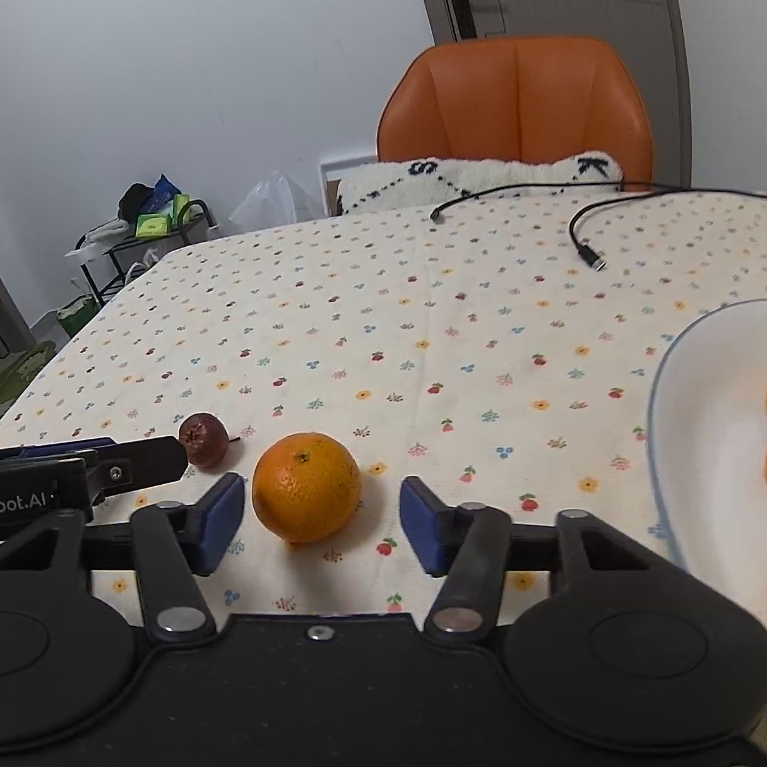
For the tiny orange fruit at (305, 485), the width is 4.1 cm.
The Euclidean distance from the plate at (698, 383) to the tiny orange fruit at (305, 485) measures 16.2 cm.
The tiny orange fruit at (305, 485) sits 16.1 cm from the camera.
